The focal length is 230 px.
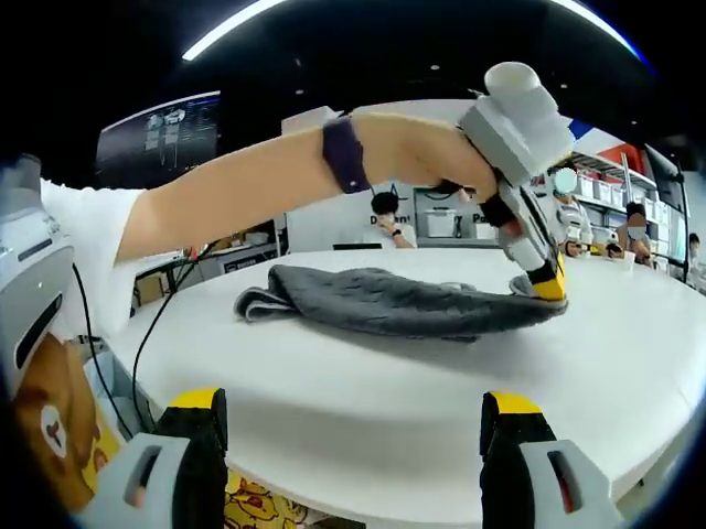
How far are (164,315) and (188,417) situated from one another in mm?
565

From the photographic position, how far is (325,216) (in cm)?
351.8

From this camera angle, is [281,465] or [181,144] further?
[181,144]

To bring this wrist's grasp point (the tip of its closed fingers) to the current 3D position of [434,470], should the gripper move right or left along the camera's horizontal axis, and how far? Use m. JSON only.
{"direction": "right", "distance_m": 0.042}

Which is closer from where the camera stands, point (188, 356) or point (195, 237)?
point (195, 237)

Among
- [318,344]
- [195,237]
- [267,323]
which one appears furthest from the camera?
[267,323]

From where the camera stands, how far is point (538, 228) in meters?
0.143

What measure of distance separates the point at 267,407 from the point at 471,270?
0.650 meters

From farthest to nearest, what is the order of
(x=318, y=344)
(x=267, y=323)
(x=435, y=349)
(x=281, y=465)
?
1. (x=267, y=323)
2. (x=318, y=344)
3. (x=435, y=349)
4. (x=281, y=465)

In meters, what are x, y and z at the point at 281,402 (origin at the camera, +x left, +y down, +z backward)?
(0.070, 0.115, -0.193)

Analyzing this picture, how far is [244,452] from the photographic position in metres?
0.130

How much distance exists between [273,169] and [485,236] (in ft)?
8.914

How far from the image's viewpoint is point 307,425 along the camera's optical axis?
0.541ft

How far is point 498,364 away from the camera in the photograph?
0.696ft

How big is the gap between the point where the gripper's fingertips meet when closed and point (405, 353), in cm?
14.9

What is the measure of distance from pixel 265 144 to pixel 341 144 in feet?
0.205

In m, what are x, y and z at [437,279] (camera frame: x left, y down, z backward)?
(-0.213, -0.008, -0.576)

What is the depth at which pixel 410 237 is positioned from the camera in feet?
6.485

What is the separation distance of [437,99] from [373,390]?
157.98 inches

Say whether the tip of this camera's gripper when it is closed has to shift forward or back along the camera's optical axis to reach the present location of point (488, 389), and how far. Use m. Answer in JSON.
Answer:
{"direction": "forward", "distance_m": 0.051}

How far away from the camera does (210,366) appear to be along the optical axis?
0.814 ft

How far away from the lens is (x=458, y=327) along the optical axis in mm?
257

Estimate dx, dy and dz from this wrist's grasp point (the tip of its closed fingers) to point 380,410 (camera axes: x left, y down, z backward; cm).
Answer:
(-1.0, 5.5, -5.1)

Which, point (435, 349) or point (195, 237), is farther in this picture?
point (435, 349)

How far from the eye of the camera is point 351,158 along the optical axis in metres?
0.147

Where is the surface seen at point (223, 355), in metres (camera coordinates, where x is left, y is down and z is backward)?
(0.184, 0.102, -0.278)

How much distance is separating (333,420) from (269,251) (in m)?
3.115
